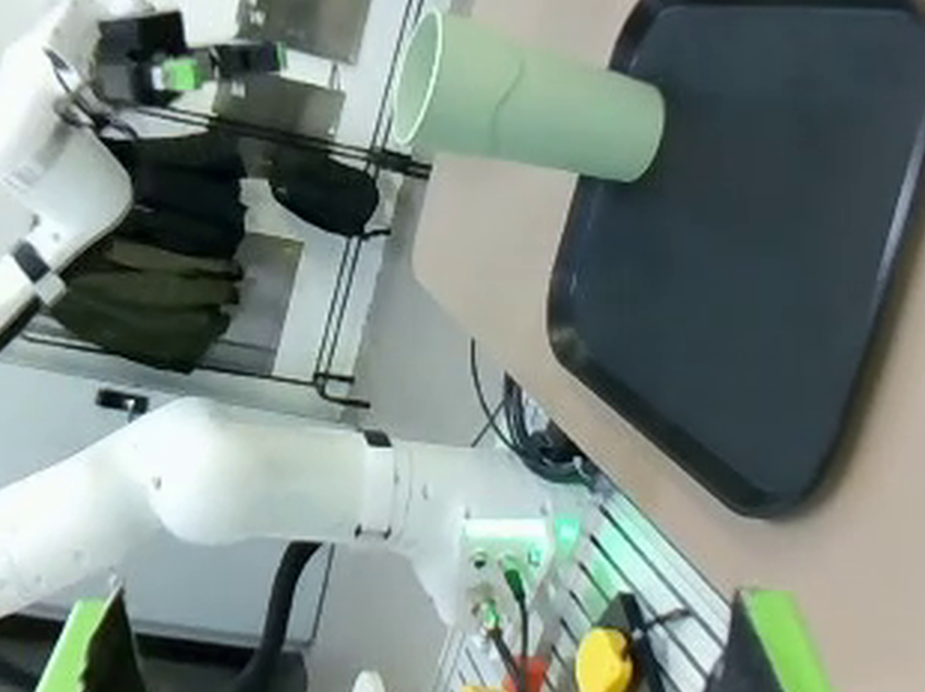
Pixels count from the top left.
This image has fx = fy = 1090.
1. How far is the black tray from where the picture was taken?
I'd say 23 in.
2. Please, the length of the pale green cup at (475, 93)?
Maybe 7 in.
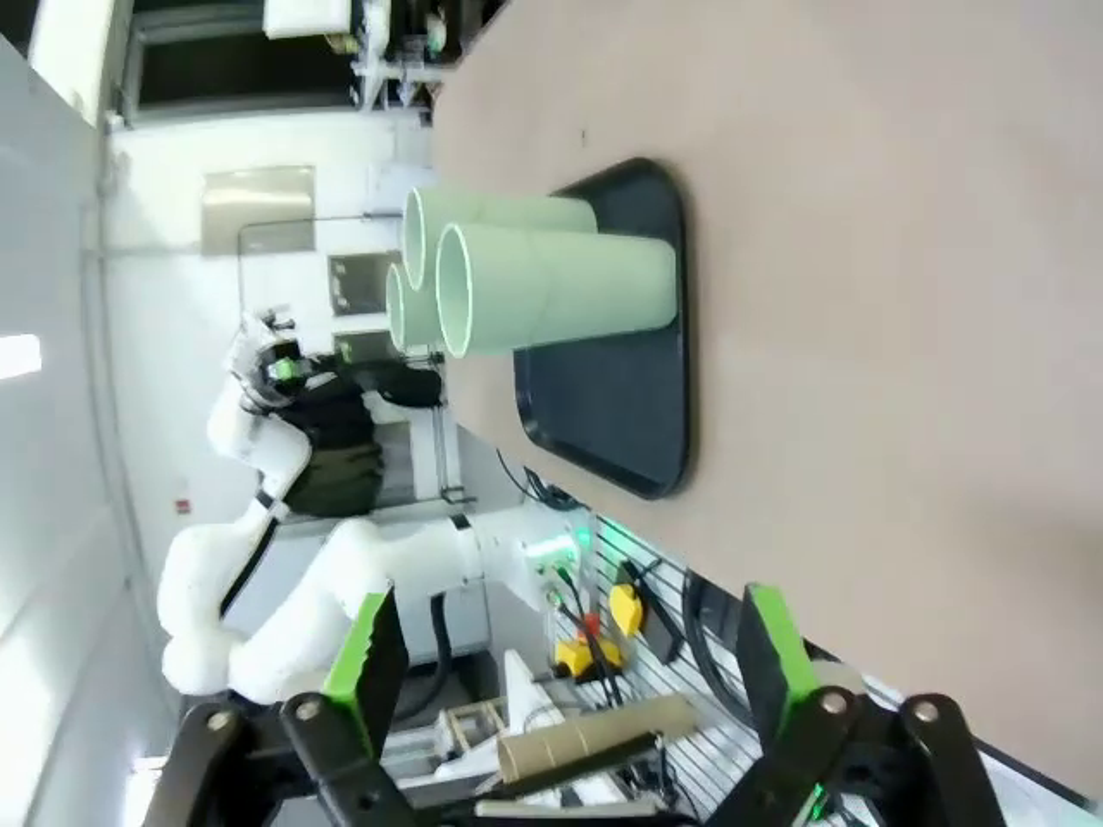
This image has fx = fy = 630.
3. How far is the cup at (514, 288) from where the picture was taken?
I'd say 15 in.
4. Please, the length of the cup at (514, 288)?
Maybe 7 in.
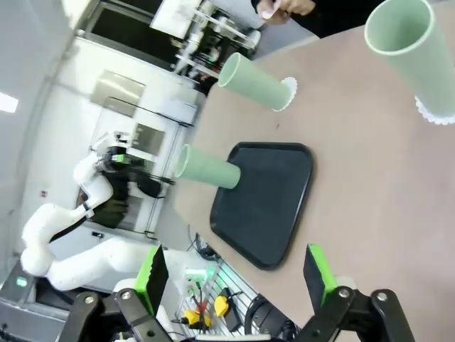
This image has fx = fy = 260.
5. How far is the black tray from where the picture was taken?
I'd say 23 in.
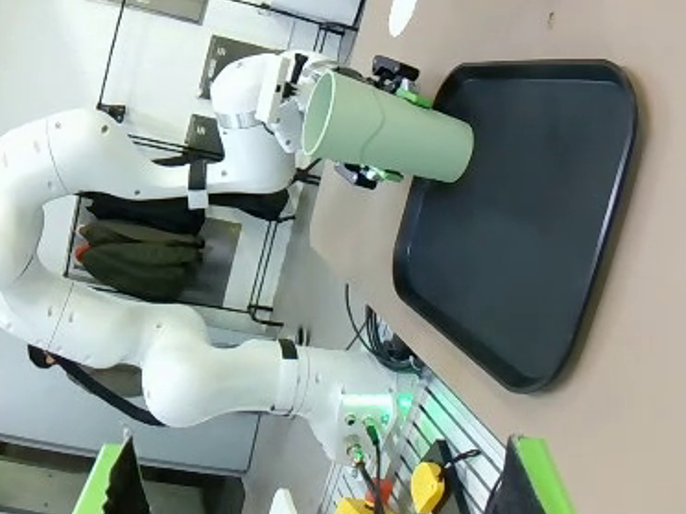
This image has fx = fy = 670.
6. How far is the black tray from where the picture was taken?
I'd say 23 in.
